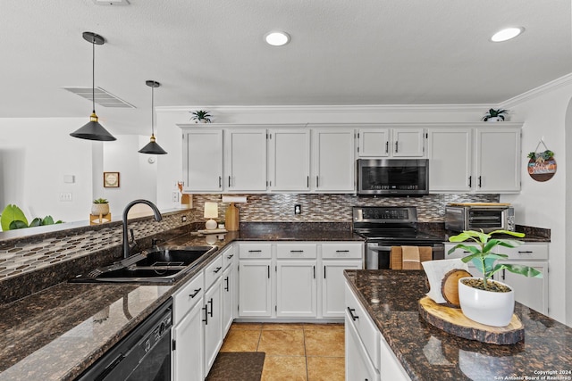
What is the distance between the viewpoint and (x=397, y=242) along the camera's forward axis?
9.00 ft

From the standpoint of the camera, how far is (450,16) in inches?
64.9

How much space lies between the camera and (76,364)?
2.49 ft

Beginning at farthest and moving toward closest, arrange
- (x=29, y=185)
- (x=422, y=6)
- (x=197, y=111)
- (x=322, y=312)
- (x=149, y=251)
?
1. (x=29, y=185)
2. (x=197, y=111)
3. (x=322, y=312)
4. (x=149, y=251)
5. (x=422, y=6)

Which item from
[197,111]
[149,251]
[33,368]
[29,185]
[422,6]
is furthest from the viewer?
[29,185]

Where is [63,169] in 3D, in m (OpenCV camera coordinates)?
(-3.37, -0.31, 4.14)

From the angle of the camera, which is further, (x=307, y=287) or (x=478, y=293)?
(x=307, y=287)

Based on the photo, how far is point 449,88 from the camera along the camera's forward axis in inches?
111

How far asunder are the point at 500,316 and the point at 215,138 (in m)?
2.89

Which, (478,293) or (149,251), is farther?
(149,251)

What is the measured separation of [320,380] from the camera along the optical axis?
2.07 metres

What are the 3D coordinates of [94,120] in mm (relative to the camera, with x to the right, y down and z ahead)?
(-1318, -479, 1879)

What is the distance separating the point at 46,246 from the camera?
4.51ft

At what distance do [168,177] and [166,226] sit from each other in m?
1.01

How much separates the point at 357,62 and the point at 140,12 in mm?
1583

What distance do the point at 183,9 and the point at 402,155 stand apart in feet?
8.30

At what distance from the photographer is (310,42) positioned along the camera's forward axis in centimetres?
194

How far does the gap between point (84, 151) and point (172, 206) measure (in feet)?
6.25

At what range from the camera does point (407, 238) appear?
276 cm

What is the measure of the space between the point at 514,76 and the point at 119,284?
3528 millimetres

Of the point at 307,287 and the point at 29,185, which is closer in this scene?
the point at 307,287

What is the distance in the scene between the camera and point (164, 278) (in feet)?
4.80

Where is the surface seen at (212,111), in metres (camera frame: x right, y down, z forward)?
(-0.93, -1.00, 3.43)
